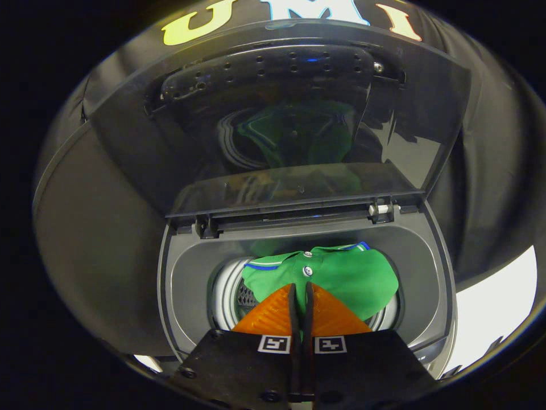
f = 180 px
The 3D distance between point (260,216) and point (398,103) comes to twenty centimetres.
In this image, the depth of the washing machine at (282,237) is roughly twenty-one centimetres.
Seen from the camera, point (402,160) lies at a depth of fifteen centimetres.
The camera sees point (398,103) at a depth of ten centimetres.
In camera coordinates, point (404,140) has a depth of thirteen centimetres.
